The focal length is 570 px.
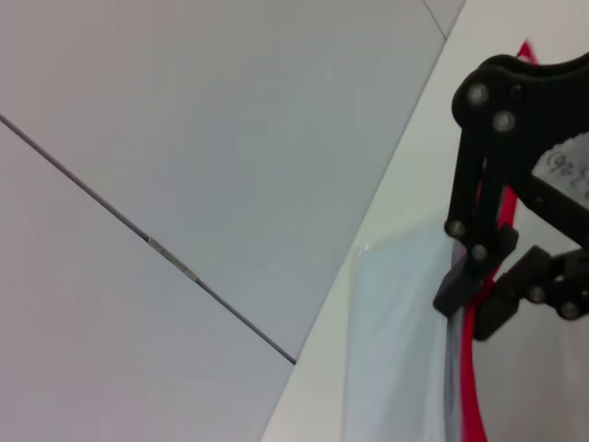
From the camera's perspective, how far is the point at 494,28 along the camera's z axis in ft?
1.924

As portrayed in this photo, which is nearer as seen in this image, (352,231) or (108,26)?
(108,26)

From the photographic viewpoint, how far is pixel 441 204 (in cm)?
46.0

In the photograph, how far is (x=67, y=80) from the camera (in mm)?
331

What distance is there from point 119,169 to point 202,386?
0.156 m

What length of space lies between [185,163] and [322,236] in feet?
0.468

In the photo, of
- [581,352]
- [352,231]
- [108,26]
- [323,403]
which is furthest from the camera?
[352,231]

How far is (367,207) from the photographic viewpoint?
20.31 inches

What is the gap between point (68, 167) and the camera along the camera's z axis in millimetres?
331

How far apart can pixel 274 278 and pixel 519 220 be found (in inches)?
7.15

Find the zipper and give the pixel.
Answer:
[474,390]

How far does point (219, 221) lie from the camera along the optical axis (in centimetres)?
40.3

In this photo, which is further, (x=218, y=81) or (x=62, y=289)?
(x=218, y=81)

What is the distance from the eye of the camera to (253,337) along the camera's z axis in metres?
0.421

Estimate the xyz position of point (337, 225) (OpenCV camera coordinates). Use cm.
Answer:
(3.7, 0.4, 48.7)

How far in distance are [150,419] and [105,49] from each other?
0.231 m

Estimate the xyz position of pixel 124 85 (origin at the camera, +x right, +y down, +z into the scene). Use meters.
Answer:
(-0.105, -0.084, 0.354)

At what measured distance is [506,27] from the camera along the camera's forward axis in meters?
0.573
